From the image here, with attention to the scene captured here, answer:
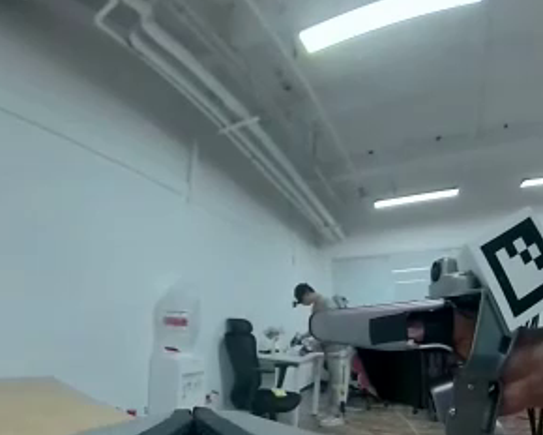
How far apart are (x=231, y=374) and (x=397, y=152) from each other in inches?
158.73

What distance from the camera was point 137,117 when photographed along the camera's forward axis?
78.72 inches

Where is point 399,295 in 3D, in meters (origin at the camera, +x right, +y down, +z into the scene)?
(2.294, 1.276, 4.947)

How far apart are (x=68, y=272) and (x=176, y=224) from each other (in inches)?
39.84

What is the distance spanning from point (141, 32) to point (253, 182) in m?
2.241

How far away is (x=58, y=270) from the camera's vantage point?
1.184m

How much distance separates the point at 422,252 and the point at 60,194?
5424 millimetres

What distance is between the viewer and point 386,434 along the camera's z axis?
2344 millimetres

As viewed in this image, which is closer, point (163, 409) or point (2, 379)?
point (2, 379)

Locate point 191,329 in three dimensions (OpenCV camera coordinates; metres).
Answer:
(-0.505, 0.743, 1.732)

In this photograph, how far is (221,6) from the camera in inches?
90.04

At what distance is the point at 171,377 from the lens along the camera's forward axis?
1.511 m

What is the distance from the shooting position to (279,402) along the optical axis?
6.860 ft

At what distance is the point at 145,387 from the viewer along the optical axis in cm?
151.7

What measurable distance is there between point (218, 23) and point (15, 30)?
173.3cm

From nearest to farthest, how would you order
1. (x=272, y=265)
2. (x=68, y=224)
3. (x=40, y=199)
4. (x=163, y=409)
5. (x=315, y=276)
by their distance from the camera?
(x=40, y=199) < (x=68, y=224) < (x=163, y=409) < (x=272, y=265) < (x=315, y=276)

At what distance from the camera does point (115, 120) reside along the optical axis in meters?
1.780

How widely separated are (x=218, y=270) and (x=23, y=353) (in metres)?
1.786

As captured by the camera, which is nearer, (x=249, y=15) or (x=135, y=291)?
(x=135, y=291)

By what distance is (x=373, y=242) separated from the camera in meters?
5.404

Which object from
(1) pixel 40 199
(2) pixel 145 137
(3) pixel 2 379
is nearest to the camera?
(3) pixel 2 379

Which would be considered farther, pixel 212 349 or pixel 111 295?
pixel 212 349

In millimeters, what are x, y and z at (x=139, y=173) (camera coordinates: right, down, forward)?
(-926, -346, 1898)
